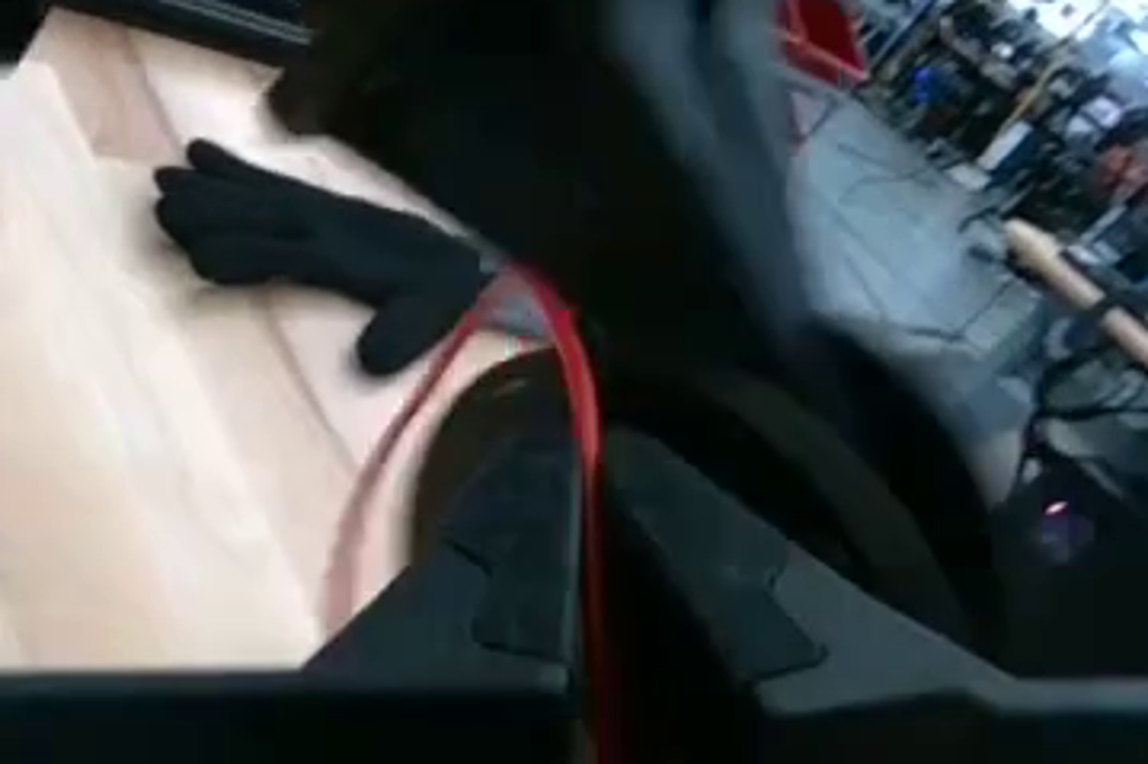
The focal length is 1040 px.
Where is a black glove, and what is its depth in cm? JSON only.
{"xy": [263, 228], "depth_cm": 43.4}
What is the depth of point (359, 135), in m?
0.141
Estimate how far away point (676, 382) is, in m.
0.128
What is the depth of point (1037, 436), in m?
2.374
